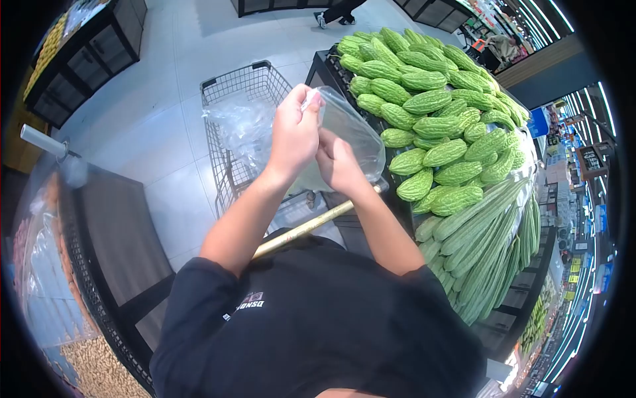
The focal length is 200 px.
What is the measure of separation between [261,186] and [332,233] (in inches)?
48.10

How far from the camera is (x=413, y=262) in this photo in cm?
32.6

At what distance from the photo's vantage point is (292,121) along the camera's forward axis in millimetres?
237

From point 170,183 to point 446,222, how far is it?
1575 mm

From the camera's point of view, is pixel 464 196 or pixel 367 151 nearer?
pixel 367 151

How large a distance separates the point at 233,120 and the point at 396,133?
61.3 centimetres

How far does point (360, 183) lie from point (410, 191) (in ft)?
1.13

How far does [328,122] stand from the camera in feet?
1.17

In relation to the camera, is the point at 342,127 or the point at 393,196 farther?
the point at 393,196

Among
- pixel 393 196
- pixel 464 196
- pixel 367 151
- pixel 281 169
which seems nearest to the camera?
pixel 281 169

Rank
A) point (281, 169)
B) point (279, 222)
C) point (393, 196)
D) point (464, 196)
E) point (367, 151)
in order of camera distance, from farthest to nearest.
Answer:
point (279, 222) → point (393, 196) → point (464, 196) → point (367, 151) → point (281, 169)

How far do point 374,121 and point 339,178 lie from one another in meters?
0.47

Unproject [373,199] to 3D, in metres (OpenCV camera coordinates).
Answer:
(0.099, 0.003, 0.316)

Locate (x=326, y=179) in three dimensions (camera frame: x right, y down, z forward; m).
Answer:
(0.024, -0.029, 0.319)

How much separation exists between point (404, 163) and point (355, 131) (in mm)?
319

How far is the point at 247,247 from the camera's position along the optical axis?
12.12 inches

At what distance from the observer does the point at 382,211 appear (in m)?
0.32

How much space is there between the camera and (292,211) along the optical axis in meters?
1.38

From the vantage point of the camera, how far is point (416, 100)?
0.53 metres

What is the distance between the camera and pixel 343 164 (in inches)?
11.92

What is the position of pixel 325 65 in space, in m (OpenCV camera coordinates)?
(0.059, -0.534, 0.700)

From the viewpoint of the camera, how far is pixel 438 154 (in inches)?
21.37

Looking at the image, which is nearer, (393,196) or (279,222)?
(393,196)
